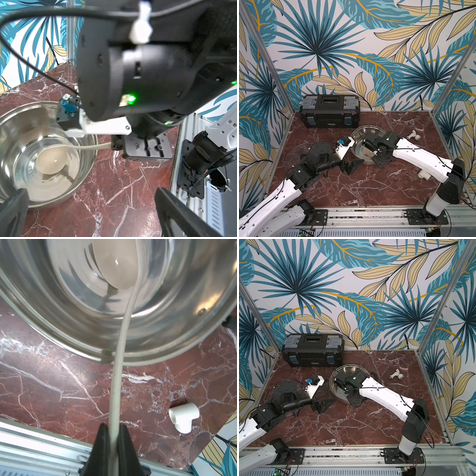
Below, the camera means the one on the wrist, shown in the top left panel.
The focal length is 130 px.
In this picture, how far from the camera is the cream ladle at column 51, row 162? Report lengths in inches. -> 13 in.
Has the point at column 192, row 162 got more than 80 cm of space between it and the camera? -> no
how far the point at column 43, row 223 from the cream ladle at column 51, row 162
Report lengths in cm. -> Estimated: 13 cm.
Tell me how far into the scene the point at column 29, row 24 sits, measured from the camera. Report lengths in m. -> Estimated at 0.51 m.
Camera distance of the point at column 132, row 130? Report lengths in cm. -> Around 17 cm.
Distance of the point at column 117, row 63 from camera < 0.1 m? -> yes
